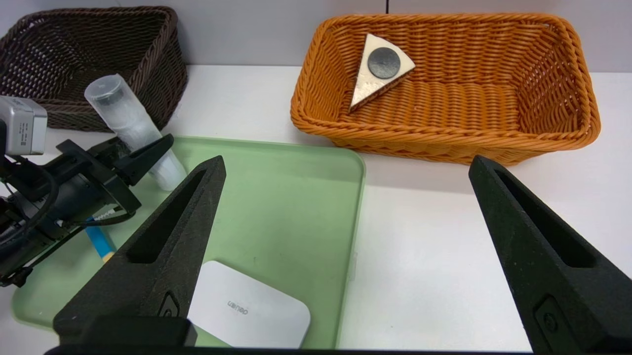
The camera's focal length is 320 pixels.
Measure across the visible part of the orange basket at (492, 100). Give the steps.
Physical span: about 29.6 cm
Edge pixels: (295, 89), (592, 89)
Span in the image = 592 - 295 = 297 px
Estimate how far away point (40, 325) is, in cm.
35.3
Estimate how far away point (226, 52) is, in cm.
52.6
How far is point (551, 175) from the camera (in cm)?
36.2
